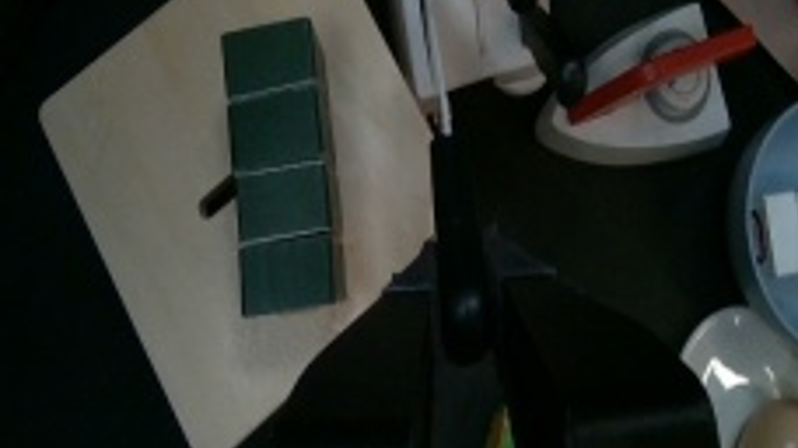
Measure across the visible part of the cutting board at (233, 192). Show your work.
Physical size ≈ 14.7 cm
Edges: (104, 257), (414, 102)
Size in the image = sqrt((414 - 104)^2 + (257 - 102)^2) = 347 px
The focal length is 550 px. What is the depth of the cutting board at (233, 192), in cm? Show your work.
Depth = focal length * physical size / size in the image = 550 * 14.7 / 347 = 23.3 cm
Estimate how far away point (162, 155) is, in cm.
24.6
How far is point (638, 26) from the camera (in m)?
0.36
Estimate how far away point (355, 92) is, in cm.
25.3
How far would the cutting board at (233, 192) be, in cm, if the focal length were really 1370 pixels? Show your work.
Depth = focal length * physical size / size in the image = 1370 * 14.7 / 347 = 58.0 cm
